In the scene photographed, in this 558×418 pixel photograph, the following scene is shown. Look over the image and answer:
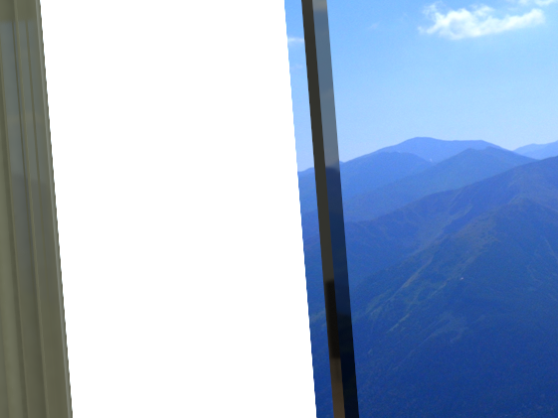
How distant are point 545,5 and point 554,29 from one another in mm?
255

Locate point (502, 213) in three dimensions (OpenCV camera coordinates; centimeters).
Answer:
(226, 5, 878)

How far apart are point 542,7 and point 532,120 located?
1.12m

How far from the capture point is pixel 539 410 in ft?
28.4

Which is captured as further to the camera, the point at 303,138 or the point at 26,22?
the point at 303,138

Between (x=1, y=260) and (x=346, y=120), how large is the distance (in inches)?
236

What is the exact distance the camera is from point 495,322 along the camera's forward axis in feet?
28.9

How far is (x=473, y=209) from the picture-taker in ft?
29.2

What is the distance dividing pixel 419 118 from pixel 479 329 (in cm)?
225

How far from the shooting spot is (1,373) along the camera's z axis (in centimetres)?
359

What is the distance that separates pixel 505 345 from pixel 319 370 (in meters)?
1.92

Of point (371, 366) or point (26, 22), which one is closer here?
point (26, 22)

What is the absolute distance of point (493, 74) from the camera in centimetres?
881

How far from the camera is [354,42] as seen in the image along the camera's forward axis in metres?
9.17

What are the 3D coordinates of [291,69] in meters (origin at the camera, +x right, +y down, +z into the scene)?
(0.14, -1.45, 9.14)

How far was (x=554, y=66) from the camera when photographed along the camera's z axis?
8.56 meters

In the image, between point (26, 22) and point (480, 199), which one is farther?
point (480, 199)

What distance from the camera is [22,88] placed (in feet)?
11.3

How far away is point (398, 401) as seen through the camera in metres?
9.08

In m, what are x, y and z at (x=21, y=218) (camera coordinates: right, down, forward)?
(-1.00, 0.04, 3.50)

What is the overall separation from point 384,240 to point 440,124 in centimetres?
133
